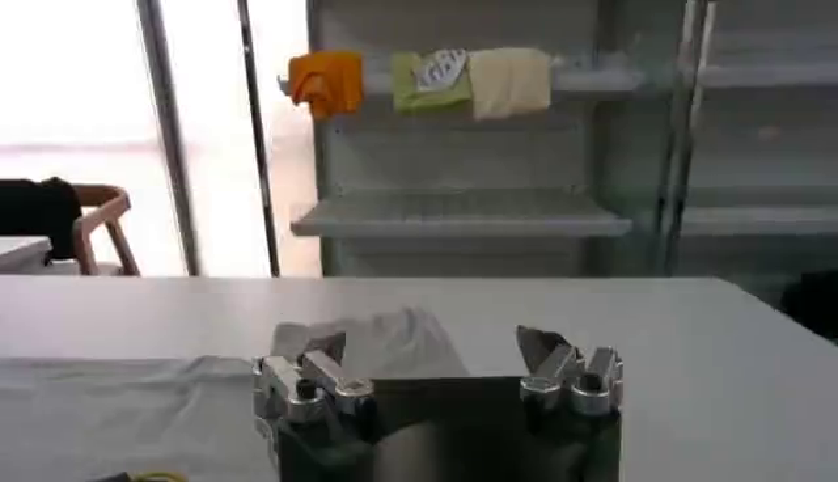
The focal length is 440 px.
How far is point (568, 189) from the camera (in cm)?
146.3
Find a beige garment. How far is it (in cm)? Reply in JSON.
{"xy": [507, 71], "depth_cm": 103.3}
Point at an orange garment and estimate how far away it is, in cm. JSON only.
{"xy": [327, 83], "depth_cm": 104.8}
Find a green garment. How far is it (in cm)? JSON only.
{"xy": [411, 101], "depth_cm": 105.0}
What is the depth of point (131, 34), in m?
1.666
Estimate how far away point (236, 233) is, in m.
1.859
